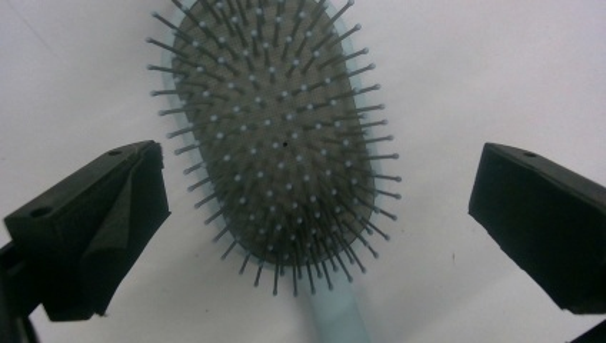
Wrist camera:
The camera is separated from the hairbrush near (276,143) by 4 inches.
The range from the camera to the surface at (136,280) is 6 inches.
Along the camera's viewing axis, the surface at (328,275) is 5 inches out.
